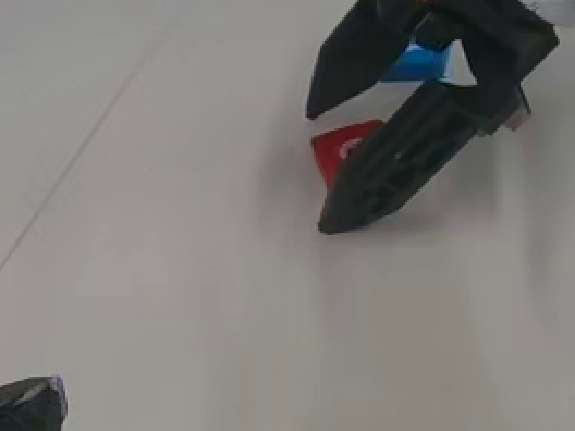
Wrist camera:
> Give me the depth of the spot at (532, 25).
Approx. 28 centimetres
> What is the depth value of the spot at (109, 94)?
Approx. 47 centimetres
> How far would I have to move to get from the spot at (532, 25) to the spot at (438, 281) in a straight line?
Approx. 9 centimetres
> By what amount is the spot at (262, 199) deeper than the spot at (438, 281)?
Approx. 6 centimetres
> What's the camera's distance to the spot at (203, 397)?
Approx. 28 centimetres
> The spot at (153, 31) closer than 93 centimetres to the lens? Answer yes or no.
Yes
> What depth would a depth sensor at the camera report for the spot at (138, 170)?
Approx. 40 centimetres
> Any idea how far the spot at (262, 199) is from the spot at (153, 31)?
Approx. 20 centimetres
